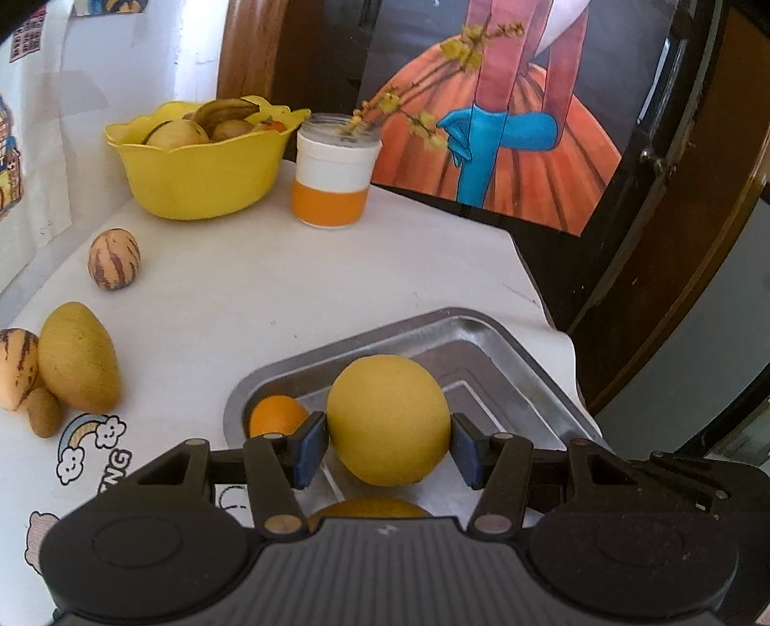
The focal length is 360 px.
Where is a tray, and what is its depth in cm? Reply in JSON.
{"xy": [490, 379], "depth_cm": 24.4}
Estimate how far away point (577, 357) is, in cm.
93.7
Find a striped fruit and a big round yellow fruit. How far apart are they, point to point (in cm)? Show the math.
Striped fruit: at (113, 257), depth ≈ 20.8 cm
Big round yellow fruit: at (389, 422), depth ≈ 12.7 cm
Offset across the image ≈ 22.7 cm
Depth offset = 20.8 - 12.7 = 8.1 cm
Straight-line distance = √(offset across the image² + depth offset²) = √(22.7² + 8.1²) = 24.1 cm
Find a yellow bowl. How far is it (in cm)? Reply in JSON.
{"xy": [201, 181], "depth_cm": 26.0}
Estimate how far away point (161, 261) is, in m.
0.263
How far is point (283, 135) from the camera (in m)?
0.277
